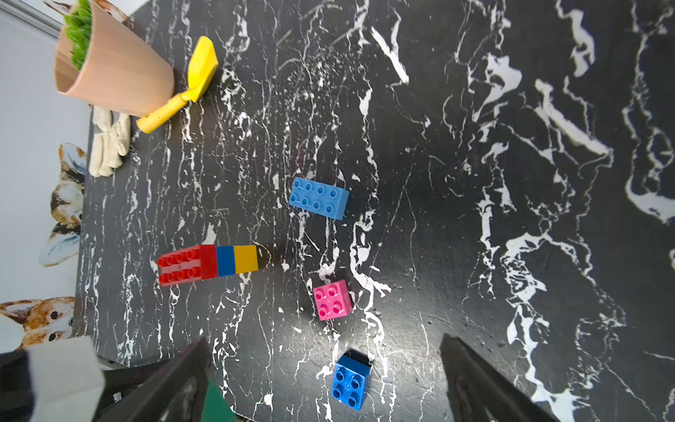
nearer of the spot at pixel x=583, y=193 and the spot at pixel x=448, y=29	the spot at pixel x=583, y=193
depth to the half-built spoon at x=212, y=263	239 mm
farther item, the light blue brick at x=317, y=198 vs the spot at pixel x=479, y=191	the light blue brick at x=317, y=198
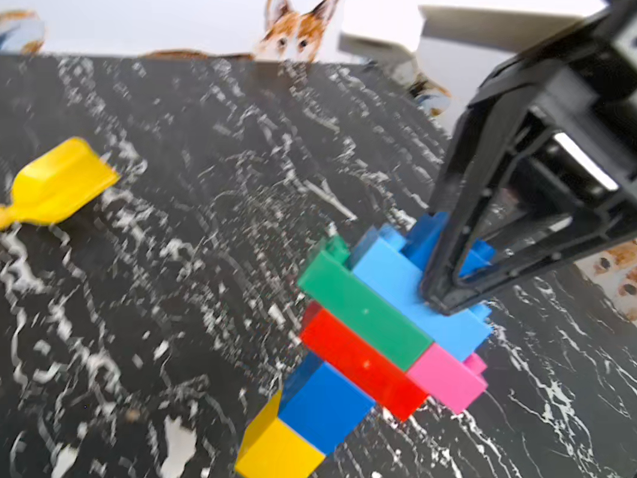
nearer of the yellow brick at x=277, y=460 and the spot at pixel x=150, y=267	the yellow brick at x=277, y=460
depth to the blue brick at x=325, y=404	194 mm
farther item, the spot at pixel x=235, y=383 vs the spot at pixel x=511, y=95	the spot at pixel x=235, y=383
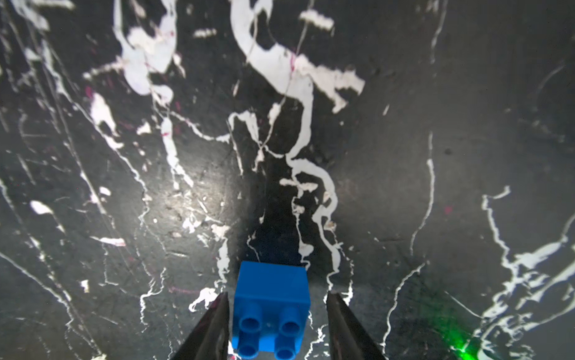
depth to the glossy four-stud blue brick at x=271, y=285	89 mm
